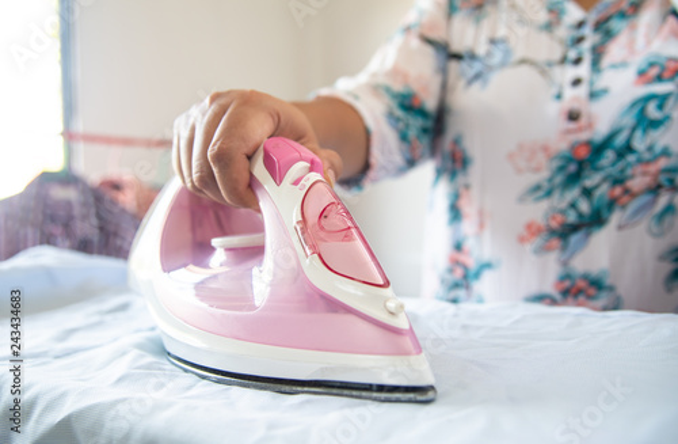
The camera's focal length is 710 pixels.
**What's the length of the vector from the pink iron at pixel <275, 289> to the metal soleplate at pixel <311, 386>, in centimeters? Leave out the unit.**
8.3

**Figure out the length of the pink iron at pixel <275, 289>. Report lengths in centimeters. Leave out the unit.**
26.5

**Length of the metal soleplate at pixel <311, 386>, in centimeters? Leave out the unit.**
19.3

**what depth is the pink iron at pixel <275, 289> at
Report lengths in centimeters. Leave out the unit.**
56.2

